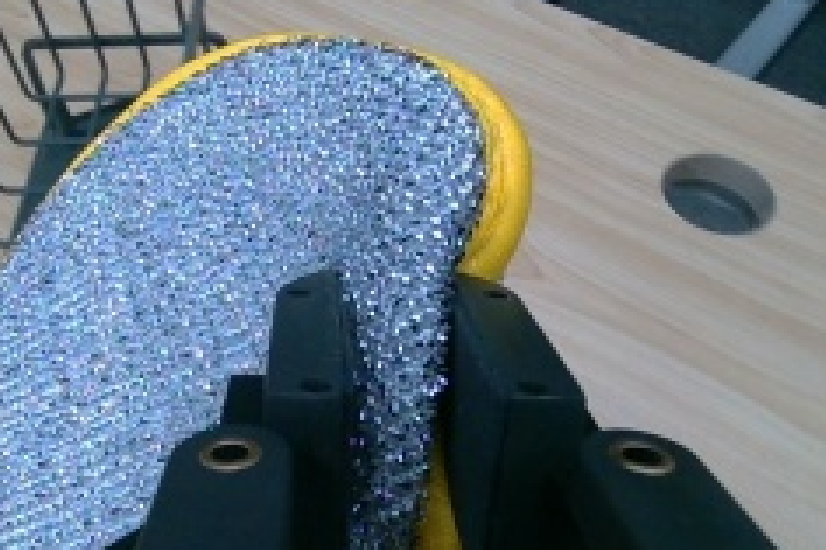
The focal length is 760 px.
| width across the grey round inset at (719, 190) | 0.051 m |
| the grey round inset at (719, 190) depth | 0.367 m |
